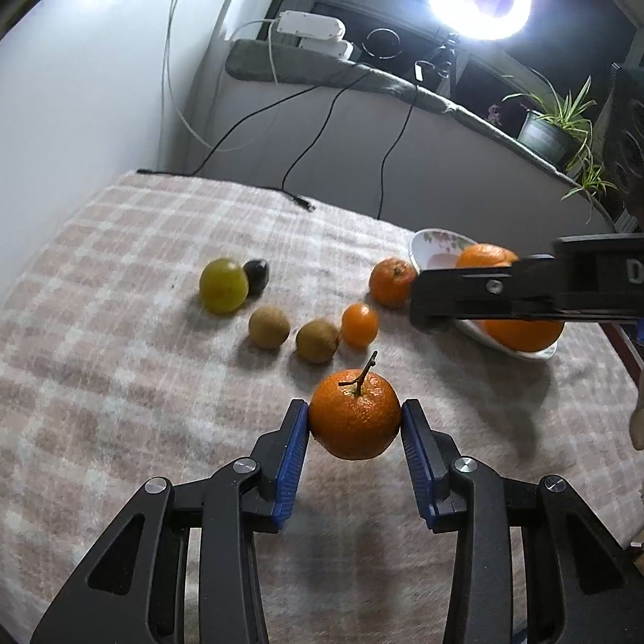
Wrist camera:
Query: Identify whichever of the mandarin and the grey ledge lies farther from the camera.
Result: the grey ledge
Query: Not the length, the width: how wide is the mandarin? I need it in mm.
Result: 37 millimeters
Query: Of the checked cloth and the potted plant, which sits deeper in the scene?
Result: the potted plant
